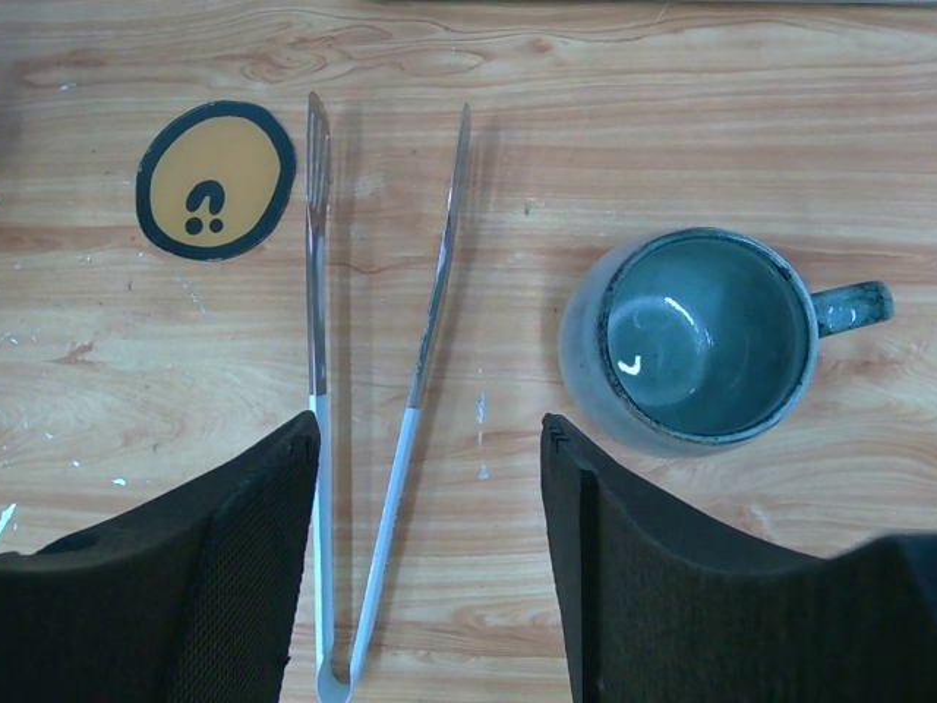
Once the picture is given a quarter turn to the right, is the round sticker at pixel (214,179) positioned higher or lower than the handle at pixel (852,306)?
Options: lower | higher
higher
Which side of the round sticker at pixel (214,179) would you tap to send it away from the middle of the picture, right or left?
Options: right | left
right
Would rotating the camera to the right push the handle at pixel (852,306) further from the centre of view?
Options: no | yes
no
